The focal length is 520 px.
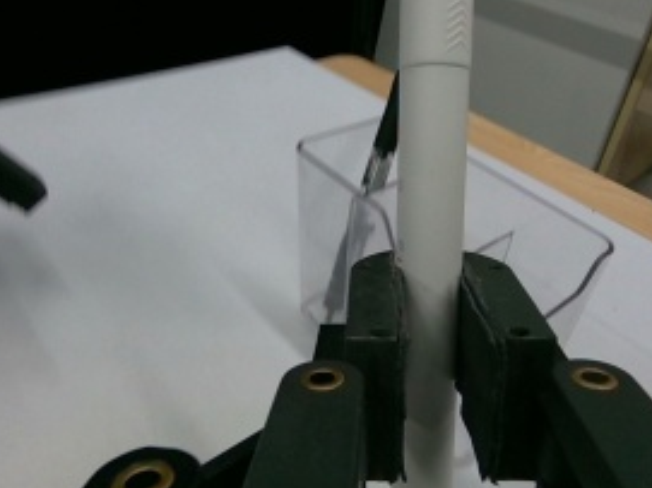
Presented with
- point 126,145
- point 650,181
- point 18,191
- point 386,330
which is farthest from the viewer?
point 650,181

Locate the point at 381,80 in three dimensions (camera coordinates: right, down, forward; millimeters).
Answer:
(66, -191, 613)

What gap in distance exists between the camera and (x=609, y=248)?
0.182 metres

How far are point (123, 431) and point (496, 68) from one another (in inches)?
60.82

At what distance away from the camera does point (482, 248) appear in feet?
0.743

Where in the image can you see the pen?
(429,155)

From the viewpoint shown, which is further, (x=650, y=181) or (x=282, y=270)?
(x=650, y=181)

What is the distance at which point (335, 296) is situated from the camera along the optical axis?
260 mm

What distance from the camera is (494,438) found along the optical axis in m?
0.072

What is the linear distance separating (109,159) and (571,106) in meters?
1.343

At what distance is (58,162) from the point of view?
1.351 feet

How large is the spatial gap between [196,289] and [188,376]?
0.061m

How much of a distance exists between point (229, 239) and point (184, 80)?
0.268m

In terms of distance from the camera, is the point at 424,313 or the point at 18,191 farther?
the point at 18,191

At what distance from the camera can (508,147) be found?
500mm

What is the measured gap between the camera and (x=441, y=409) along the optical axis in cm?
9.4

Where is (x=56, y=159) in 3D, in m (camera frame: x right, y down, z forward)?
(-0.199, -0.062, 0.414)

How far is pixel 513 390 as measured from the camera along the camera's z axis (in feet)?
0.230
